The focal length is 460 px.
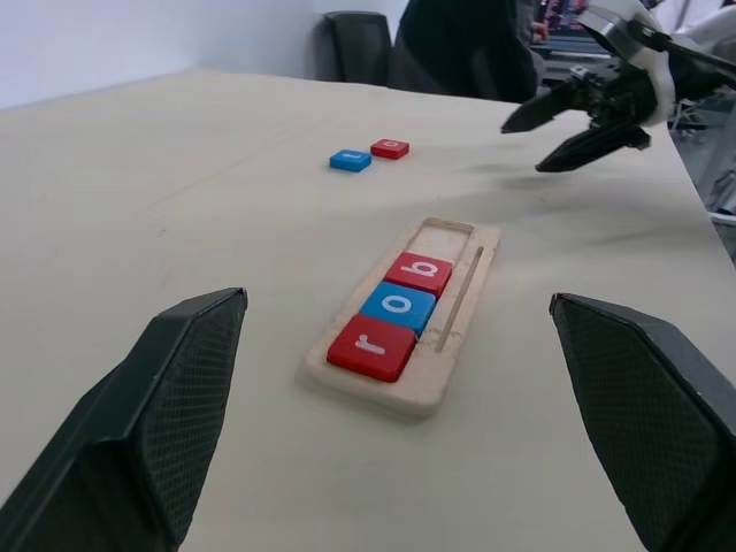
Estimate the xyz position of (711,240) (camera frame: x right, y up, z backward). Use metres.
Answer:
(0.253, 0.028, -0.328)

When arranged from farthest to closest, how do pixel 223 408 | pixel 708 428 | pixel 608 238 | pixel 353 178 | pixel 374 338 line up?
1. pixel 353 178
2. pixel 608 238
3. pixel 374 338
4. pixel 223 408
5. pixel 708 428

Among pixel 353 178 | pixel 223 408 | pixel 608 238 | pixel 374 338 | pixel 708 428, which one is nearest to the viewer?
pixel 708 428

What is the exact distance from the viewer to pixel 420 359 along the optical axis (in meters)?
0.21

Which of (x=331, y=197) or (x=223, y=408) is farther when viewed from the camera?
(x=331, y=197)

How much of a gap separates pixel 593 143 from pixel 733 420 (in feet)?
1.21

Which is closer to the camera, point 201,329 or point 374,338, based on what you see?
point 201,329

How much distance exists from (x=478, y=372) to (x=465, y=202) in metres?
0.20

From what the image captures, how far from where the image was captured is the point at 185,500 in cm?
7.1

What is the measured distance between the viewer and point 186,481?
7.1 centimetres

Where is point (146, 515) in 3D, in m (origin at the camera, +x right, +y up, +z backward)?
(-0.031, -0.033, -0.062)

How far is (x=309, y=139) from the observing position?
0.52 meters

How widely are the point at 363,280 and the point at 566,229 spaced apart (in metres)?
0.17

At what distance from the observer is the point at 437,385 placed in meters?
0.20

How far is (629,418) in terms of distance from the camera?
0.07m

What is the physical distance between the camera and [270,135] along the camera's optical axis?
526 mm

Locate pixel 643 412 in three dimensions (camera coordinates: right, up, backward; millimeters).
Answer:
(43, -21, -70)

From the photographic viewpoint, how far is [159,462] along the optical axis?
6.3cm

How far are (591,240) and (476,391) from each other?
184 millimetres

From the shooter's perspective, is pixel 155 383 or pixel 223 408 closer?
pixel 155 383

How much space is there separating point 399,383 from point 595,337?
4.73 inches

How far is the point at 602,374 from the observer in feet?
0.27
